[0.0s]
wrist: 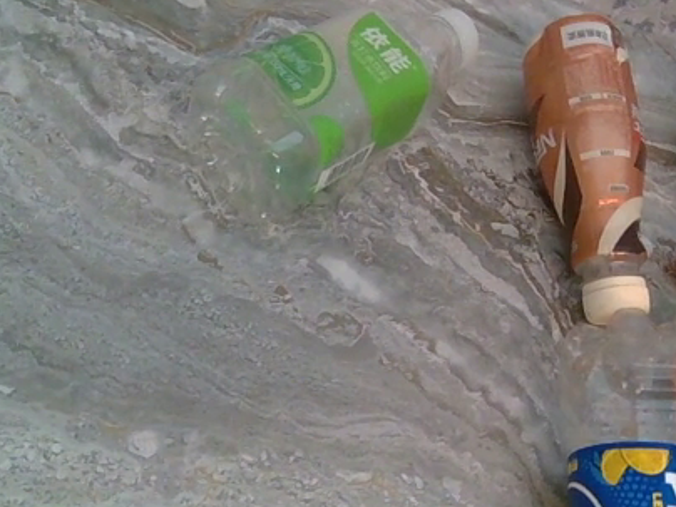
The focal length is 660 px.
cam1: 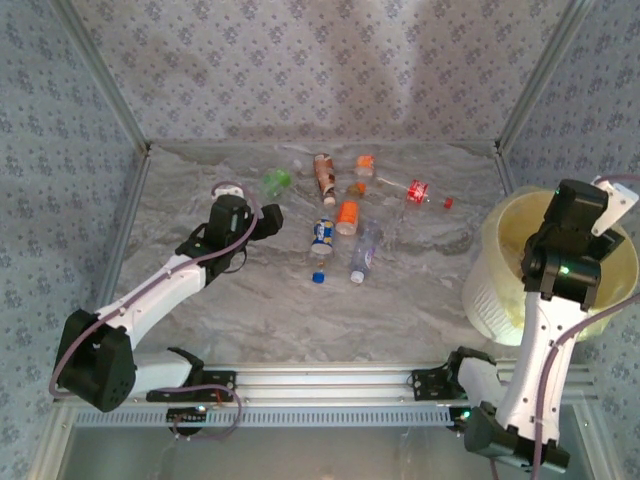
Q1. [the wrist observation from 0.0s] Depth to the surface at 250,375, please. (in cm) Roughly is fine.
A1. 27 cm or so.

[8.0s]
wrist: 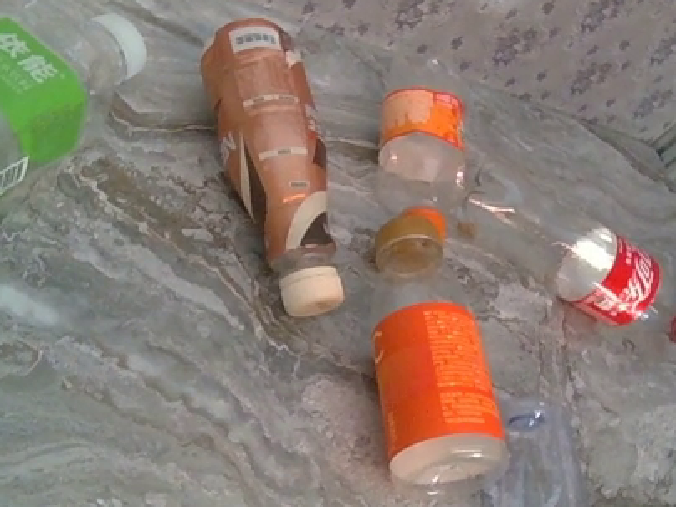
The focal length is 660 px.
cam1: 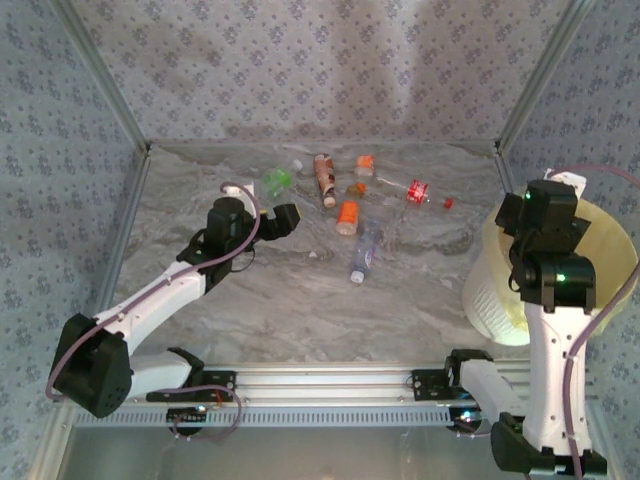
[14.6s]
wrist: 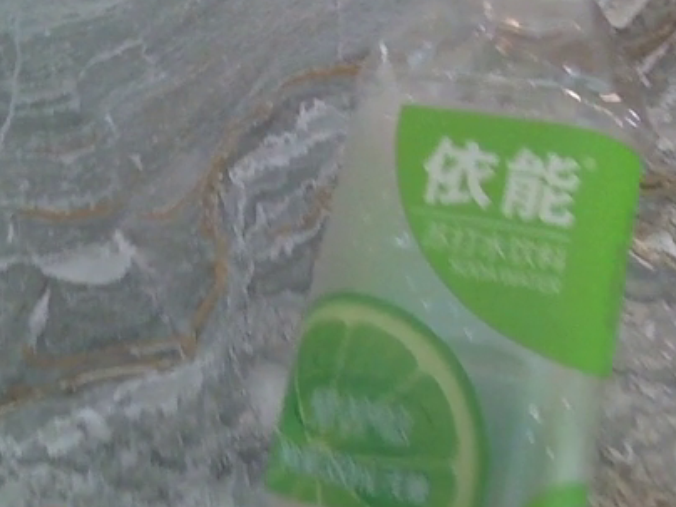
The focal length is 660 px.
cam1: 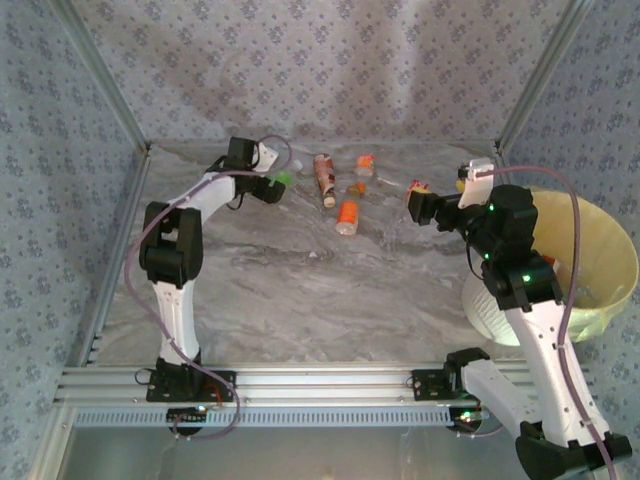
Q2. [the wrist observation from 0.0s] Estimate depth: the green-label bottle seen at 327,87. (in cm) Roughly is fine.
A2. Around 28 cm.

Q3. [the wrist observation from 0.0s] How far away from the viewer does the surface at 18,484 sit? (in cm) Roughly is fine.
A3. 23 cm, roughly.

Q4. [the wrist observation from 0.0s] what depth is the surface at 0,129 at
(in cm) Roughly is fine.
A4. Roughly 29 cm from the viewpoint.

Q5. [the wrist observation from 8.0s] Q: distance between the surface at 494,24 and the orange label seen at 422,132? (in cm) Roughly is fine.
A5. approx 22 cm

